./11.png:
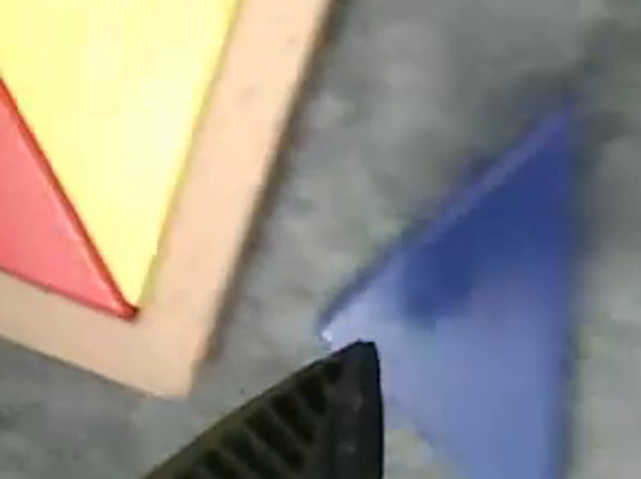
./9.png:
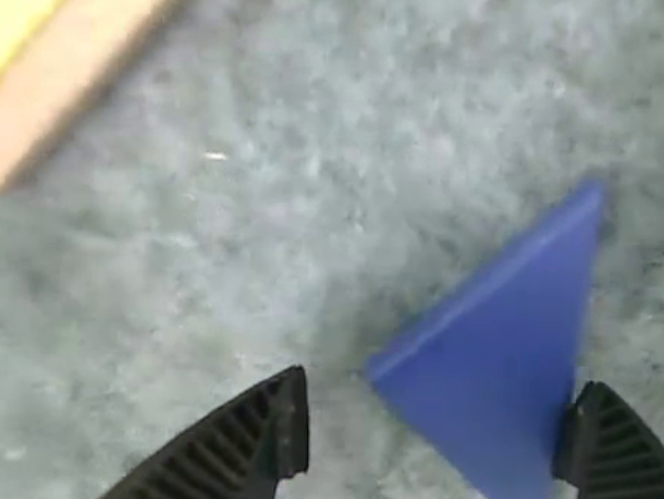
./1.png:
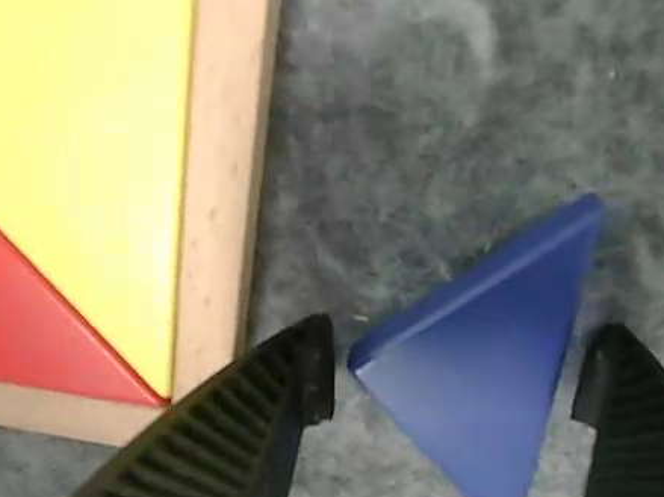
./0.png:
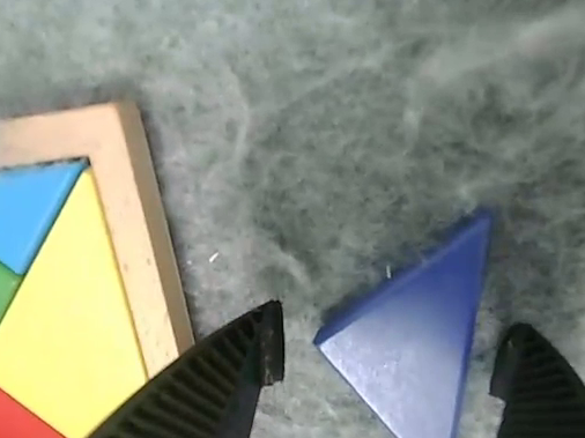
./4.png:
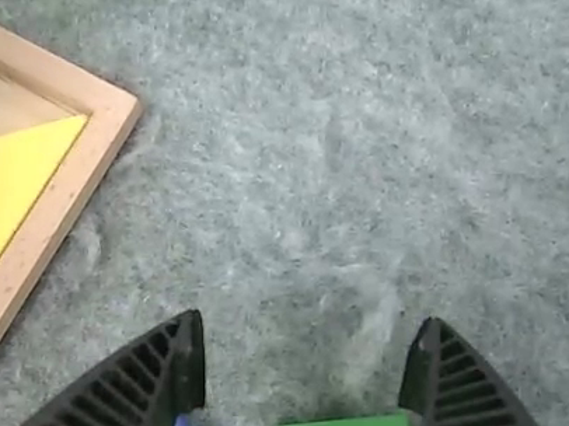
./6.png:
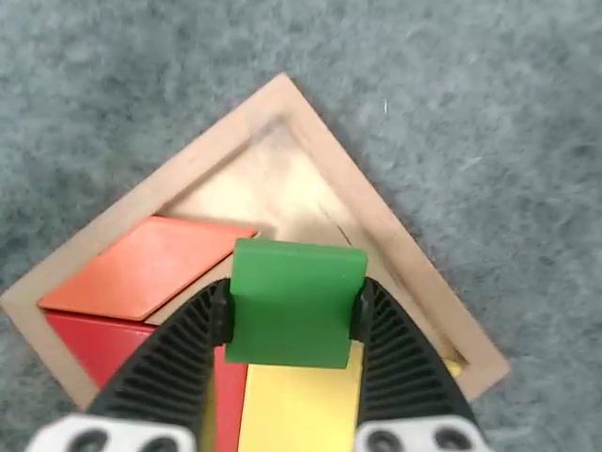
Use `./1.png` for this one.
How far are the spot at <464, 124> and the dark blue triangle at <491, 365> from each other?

I get 0.046 m.

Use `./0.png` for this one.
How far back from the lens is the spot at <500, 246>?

Maybe 0.115 m.

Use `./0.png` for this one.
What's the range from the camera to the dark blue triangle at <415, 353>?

Somewhere near 0.123 m.

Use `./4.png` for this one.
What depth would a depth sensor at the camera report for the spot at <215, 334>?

Close to 0.189 m.

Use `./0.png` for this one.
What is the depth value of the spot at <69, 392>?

I'd say 0.152 m.

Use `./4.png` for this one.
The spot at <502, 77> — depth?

Maybe 0.217 m.

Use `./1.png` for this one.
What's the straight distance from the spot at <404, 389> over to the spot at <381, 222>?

Estimated: 0.033 m.

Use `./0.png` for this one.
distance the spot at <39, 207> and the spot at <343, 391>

Approximately 0.092 m.

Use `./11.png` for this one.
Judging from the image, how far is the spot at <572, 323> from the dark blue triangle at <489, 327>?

approx 0.014 m

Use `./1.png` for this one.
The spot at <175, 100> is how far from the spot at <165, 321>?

About 0.047 m, straight-line.

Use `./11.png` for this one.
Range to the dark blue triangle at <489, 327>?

Estimated at 0.151 m.

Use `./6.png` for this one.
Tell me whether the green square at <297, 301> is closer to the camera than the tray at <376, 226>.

yes

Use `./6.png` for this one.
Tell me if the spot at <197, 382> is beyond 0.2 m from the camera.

no

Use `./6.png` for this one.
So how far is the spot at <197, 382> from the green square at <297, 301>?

About 0.037 m, straight-line.

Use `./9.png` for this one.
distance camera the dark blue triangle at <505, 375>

0.124 m from the camera.

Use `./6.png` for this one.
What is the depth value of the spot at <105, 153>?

Somewhere near 0.172 m.

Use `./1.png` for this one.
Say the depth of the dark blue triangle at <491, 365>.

About 0.128 m.

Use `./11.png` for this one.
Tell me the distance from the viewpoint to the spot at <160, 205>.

Around 0.156 m.

